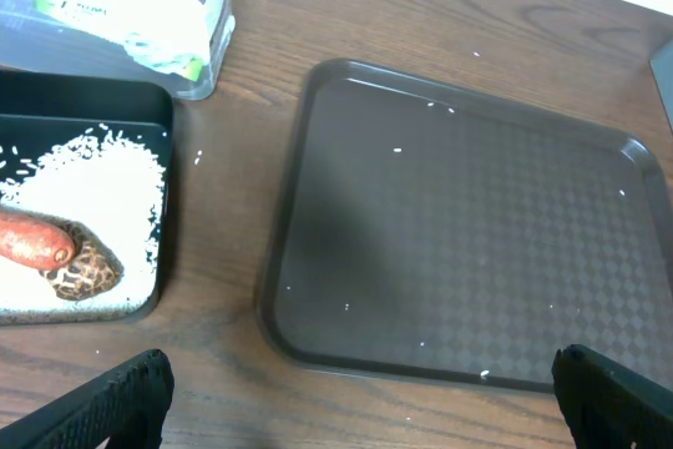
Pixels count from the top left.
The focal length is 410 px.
Straight-line range from the fingertips to the orange carrot at x=8, y=232: 25.9cm.
To line the gripper up with the black tray at x=476, y=250, it needs to move 10.2cm right.
